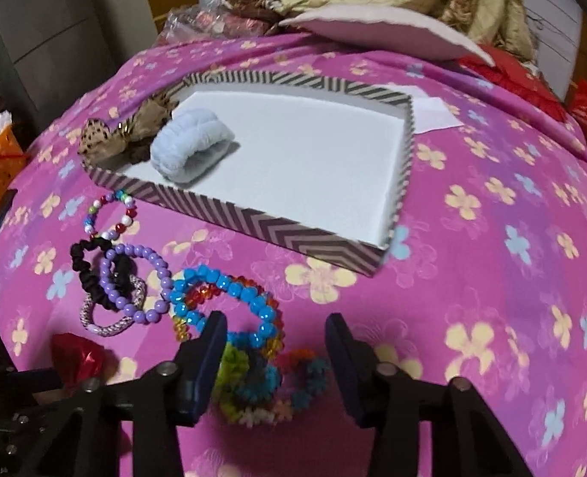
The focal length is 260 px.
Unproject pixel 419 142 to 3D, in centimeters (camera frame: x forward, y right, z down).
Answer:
(26.1, 14.5, -11.0)

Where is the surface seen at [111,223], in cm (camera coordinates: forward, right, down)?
(21.6, -18.1, -1.8)

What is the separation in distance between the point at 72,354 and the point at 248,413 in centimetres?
14.1

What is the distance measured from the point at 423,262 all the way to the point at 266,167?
15.9 cm

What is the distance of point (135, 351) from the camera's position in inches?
5.75

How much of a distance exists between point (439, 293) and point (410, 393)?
121 millimetres

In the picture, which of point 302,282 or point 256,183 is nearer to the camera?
point 302,282

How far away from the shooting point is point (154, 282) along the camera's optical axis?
0.580ft

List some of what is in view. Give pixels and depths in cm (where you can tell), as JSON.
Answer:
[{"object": "bright bead bracelets", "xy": [259, 378]}, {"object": "pale blue scrunchie", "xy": [190, 151], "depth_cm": 20.4}]

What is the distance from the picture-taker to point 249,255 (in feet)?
0.615

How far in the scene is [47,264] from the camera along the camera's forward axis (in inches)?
7.52

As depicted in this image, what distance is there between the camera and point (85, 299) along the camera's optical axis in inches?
6.31

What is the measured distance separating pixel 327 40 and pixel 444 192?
1.608 ft

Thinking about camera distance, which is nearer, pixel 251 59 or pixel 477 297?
pixel 477 297

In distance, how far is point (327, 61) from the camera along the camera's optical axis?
1.361ft

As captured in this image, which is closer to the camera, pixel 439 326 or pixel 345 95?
pixel 439 326

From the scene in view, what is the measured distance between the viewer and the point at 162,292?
0.534ft

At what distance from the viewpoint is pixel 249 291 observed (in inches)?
6.13
